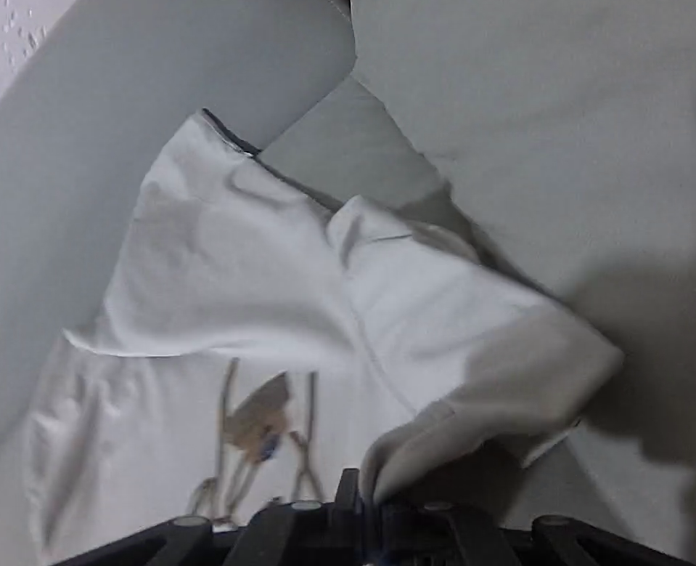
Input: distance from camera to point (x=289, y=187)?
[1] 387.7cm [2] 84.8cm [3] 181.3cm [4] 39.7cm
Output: [4]
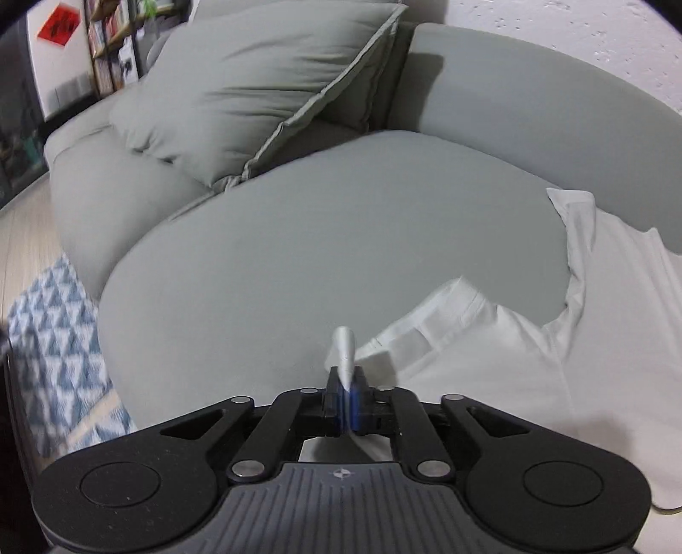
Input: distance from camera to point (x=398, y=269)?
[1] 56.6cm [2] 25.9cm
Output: [2]
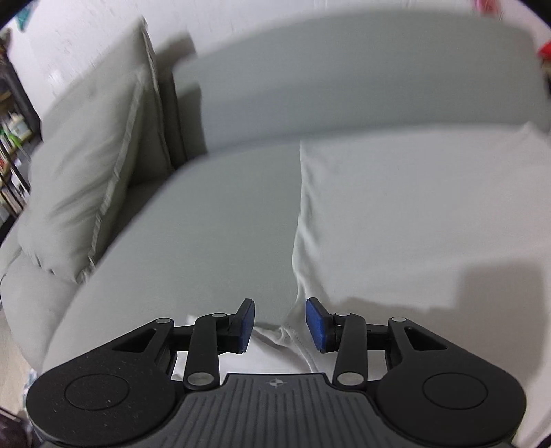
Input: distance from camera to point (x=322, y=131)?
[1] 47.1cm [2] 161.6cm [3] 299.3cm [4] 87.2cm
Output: [1]
